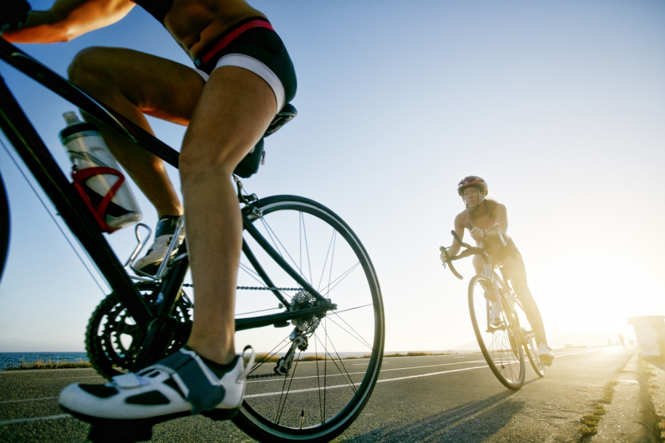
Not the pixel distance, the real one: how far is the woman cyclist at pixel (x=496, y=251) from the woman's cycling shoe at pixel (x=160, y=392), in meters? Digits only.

1.867

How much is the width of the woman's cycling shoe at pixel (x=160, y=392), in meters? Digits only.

0.081

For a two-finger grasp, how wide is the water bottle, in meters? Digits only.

0.081

